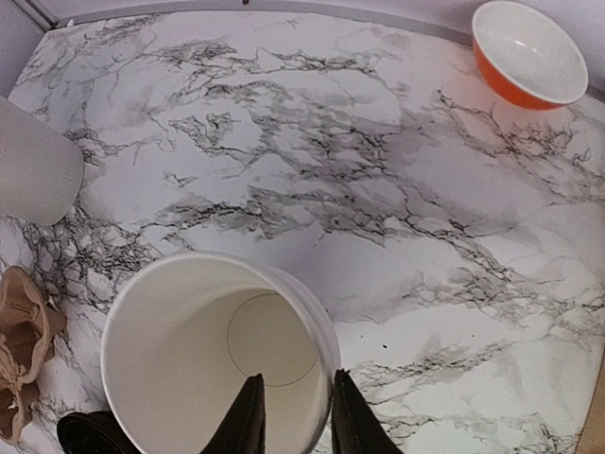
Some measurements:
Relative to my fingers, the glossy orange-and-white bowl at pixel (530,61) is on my right.
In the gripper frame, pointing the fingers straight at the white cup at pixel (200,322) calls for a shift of 4.7 centimetres left and 2.1 centimetres down.
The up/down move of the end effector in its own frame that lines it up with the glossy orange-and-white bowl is 12.8 centimetres up.
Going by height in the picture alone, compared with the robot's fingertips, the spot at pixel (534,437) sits lower.
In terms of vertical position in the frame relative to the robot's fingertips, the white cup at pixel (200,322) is further up.
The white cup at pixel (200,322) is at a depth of 15.1 centimetres.
